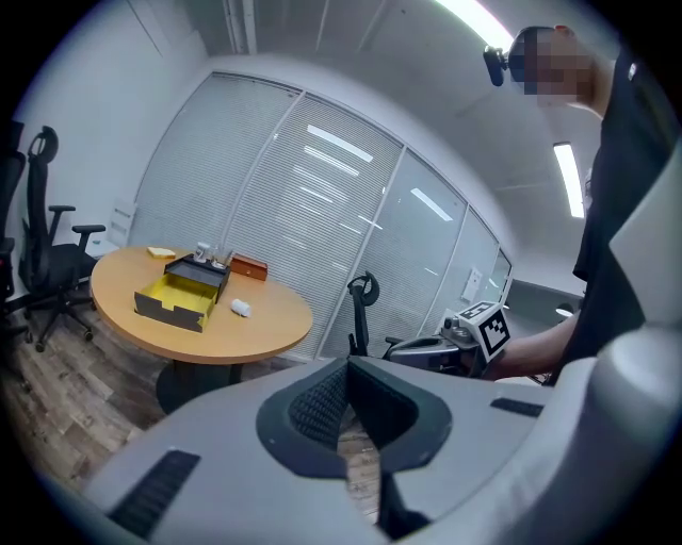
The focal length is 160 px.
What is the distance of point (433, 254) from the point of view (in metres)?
1.589

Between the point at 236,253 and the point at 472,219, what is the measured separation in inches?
101.39

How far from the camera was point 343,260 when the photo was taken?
4.484 feet

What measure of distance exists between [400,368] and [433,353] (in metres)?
0.151

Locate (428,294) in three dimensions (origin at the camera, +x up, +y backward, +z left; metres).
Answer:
(-0.232, -1.657, -0.958)

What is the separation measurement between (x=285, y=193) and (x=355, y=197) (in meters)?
0.585

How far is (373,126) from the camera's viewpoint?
1.207m

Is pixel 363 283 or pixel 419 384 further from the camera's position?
pixel 363 283

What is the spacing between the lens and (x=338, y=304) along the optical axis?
4.587 ft

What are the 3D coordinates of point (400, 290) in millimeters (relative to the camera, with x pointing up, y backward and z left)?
(-166, -1554, -574)

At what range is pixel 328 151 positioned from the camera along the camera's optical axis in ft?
3.849

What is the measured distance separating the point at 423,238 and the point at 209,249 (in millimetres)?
1714

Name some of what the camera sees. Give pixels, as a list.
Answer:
- box (178, 298)

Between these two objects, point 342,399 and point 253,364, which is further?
point 253,364

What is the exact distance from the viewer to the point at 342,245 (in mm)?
1343

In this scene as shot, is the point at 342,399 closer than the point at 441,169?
Yes

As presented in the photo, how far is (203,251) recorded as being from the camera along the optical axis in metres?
0.528

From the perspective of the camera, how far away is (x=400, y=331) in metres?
1.647
